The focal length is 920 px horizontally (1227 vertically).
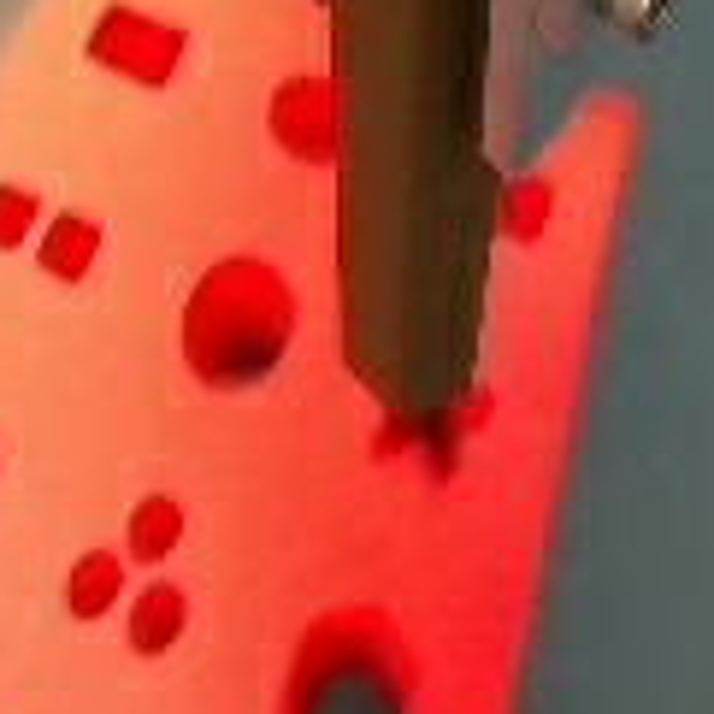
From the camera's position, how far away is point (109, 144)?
0.328 m

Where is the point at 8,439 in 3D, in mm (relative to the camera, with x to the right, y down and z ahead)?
(-107, 18, 289)

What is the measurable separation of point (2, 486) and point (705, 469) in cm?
24.2

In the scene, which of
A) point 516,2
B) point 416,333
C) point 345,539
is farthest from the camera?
point 345,539

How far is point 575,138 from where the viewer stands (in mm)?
333

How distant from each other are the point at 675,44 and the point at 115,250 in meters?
0.265

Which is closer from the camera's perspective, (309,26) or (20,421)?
(20,421)

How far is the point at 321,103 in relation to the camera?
34.7cm

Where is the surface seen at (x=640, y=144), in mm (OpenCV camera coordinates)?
(124, -70, 394)

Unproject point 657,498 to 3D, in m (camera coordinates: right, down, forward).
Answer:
(0.110, 0.038, 0.338)

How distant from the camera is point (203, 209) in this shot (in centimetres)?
31.9

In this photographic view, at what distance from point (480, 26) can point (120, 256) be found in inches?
8.31

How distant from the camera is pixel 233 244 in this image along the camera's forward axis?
1.031 ft

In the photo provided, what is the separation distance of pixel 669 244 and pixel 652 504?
0.087 meters

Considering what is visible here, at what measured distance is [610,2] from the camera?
4.24 inches

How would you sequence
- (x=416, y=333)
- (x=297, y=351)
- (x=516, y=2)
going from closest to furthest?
(x=516, y=2) < (x=416, y=333) < (x=297, y=351)

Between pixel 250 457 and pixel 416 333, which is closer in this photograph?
pixel 416 333

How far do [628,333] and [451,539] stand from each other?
123 millimetres

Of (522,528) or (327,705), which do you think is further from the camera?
(327,705)

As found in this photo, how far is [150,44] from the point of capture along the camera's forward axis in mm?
357

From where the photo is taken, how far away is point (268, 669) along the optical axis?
10.50 inches

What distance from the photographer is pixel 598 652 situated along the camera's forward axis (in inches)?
12.57

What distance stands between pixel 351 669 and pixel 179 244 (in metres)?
0.119
